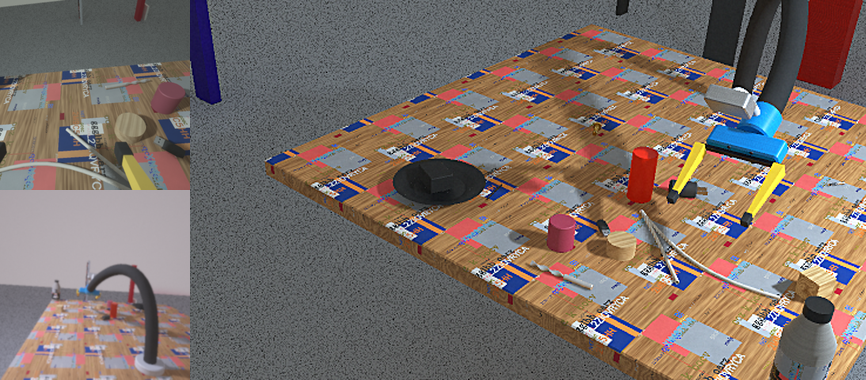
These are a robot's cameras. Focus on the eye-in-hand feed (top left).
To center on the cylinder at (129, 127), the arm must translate right.
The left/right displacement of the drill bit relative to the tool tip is 12 cm right.
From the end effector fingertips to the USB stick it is 16 cm.
